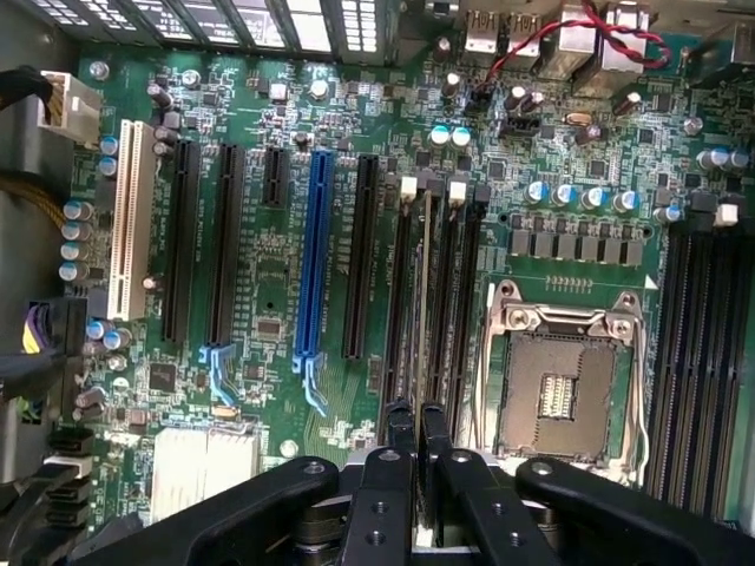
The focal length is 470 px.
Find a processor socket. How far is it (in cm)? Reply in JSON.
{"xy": [555, 382], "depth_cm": 21.1}
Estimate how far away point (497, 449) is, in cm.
21.1
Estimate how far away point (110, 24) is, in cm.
19.2
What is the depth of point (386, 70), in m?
0.21
